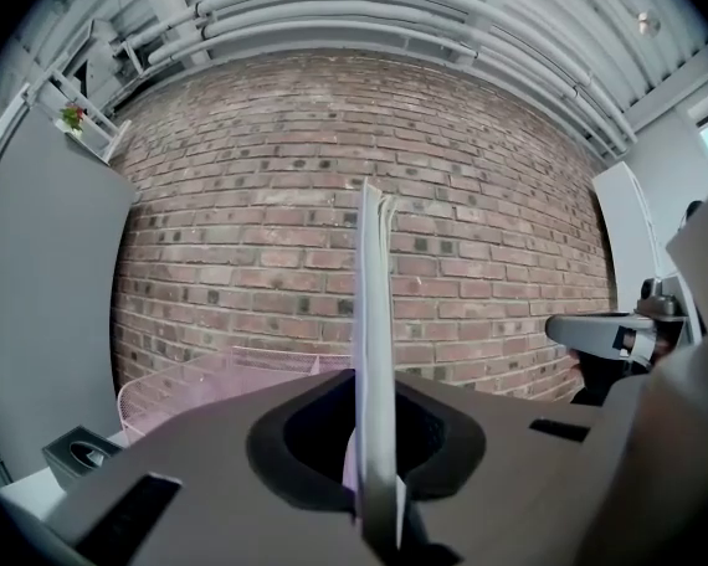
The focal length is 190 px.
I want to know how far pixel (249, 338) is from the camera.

roughly 444 millimeters

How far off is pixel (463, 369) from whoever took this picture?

roughly 454 millimeters

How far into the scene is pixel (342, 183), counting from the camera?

roughly 500 millimeters

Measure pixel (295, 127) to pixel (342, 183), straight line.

roughly 302 millimeters

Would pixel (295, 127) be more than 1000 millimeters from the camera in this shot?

no

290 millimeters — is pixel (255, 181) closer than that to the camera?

no

